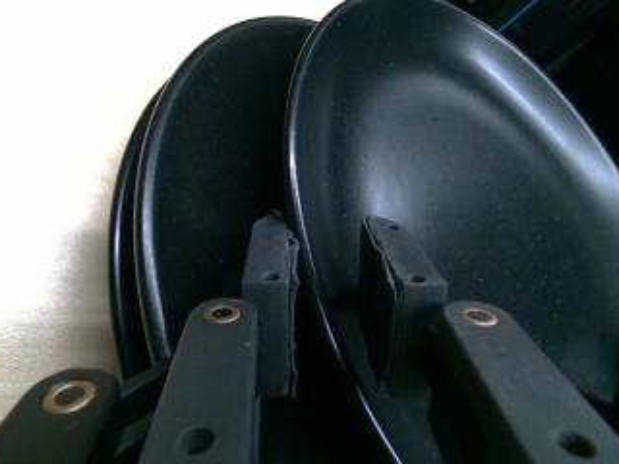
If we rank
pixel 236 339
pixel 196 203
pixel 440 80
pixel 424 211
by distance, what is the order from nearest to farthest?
1. pixel 236 339
2. pixel 196 203
3. pixel 424 211
4. pixel 440 80

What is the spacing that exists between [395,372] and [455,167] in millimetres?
139

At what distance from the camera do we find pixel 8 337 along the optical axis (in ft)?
0.309

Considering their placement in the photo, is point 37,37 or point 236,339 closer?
point 236,339

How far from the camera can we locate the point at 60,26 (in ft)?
0.452

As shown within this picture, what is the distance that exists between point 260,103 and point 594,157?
19.4 centimetres

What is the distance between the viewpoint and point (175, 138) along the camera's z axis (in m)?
0.097

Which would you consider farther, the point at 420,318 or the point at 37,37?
the point at 37,37

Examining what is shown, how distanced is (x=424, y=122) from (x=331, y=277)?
0.397 feet

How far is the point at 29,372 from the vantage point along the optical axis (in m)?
0.094

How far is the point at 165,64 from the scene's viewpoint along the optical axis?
0.530 ft

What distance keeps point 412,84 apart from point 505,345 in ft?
0.518

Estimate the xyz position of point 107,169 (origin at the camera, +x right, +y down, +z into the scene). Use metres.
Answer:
(-0.063, -0.019, 0.127)

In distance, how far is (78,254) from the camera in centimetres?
11.2

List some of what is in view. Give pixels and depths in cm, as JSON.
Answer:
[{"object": "top plate", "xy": [480, 194], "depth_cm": 19.8}]

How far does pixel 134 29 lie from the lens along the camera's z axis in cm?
15.9

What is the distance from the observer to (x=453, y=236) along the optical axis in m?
0.180

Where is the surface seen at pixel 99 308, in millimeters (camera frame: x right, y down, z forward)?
(-56, 20, 109)
